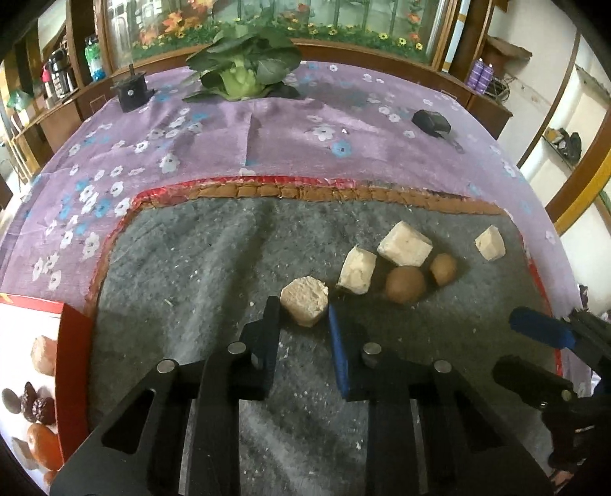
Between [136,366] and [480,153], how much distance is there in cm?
47.2

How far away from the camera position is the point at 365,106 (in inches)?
11.56

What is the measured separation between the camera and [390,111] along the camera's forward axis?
29.7 centimetres

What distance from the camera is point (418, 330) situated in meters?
0.124

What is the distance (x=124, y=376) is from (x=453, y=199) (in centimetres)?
28.4

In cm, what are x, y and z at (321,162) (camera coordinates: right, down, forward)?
(1.6, -7.5, 19.5)

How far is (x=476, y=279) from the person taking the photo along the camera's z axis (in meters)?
0.146

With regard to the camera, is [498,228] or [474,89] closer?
[498,228]

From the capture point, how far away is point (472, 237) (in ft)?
0.546

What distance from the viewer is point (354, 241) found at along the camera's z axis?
15.1cm

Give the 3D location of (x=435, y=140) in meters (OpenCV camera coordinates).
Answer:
(0.184, -0.152, 0.265)

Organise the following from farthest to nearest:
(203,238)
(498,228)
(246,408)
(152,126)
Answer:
(152,126) → (498,228) → (203,238) → (246,408)

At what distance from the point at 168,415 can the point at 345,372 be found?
5.8 cm

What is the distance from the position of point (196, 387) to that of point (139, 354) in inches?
2.62

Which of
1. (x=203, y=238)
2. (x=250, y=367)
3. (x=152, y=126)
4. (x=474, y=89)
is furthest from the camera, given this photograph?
(x=474, y=89)

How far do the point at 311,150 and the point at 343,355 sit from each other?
0.184 m

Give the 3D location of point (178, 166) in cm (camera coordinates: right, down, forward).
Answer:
(-11.5, -7.7, 18.7)

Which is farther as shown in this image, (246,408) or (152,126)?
(152,126)

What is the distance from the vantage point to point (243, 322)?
0.390 ft

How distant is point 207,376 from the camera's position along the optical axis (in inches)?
2.45

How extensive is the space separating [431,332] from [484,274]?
0.080m

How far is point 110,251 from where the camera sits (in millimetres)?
130
